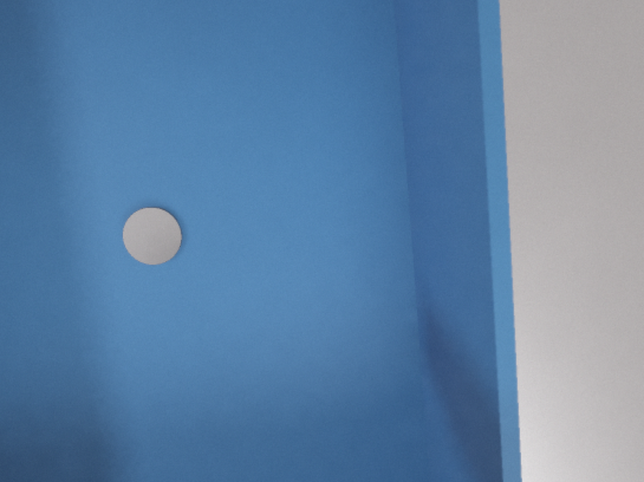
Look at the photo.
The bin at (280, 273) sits 214 millimetres from the camera.
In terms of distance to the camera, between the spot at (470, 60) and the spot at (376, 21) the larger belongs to the spot at (376, 21).
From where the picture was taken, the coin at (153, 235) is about 207 millimetres away.
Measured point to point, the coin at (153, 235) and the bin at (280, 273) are 46 millimetres apart.
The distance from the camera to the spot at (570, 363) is 229 millimetres.
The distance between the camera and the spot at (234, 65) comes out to 202 millimetres.
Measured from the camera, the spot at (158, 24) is 199 millimetres away.
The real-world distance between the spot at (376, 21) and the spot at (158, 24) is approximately 73 millimetres.
